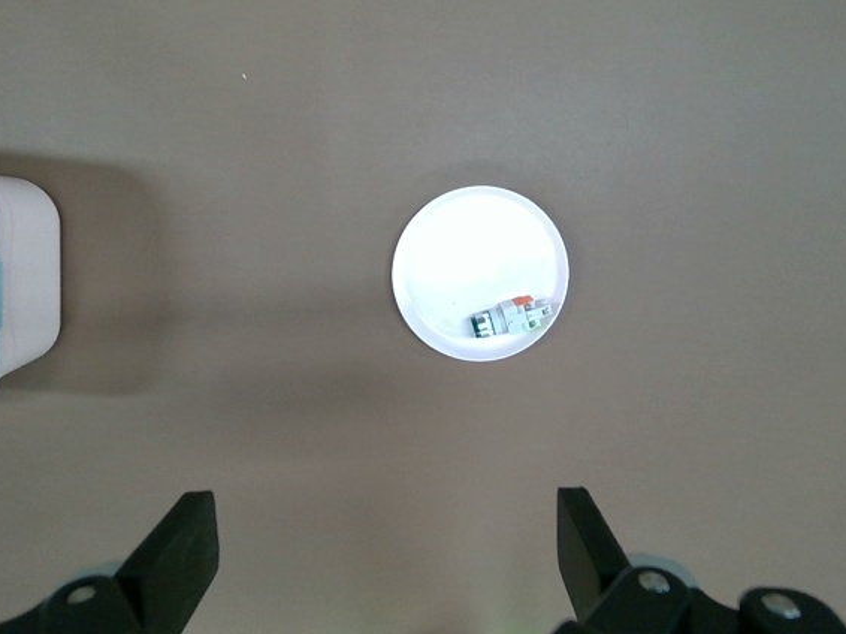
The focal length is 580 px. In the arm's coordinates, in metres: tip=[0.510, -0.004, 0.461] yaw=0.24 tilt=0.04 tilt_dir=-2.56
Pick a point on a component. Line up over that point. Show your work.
Component: at (511, 319)
Going straight down, the gripper lands at: (428, 289)
Offset right in the picture ≈ 0.086 m
Offset up in the picture ≈ -0.029 m
Picture right, in the arm's axes = (cos(yaw), sin(yaw)) = (cos(0.24), sin(0.24)) = (0.971, 0.238)
Picture up, in the arm's axes = (-sin(yaw), cos(yaw)) = (-0.238, 0.971)
Move = offset right × picture right + offset up × picture up = 0.086 × (0.971, 0.238) + (-0.029) × (-0.238, 0.971) = (0.090, -0.008) m
Goal = tip + move = (0.510, -0.004) + (0.090, -0.008) = (0.600, -0.012) m
Distance to move = √(0.090² + (-0.008)²) = 0.090 m
Lined up before moving (within 0.02 m)? 0.090 ≥ 0.02, so no
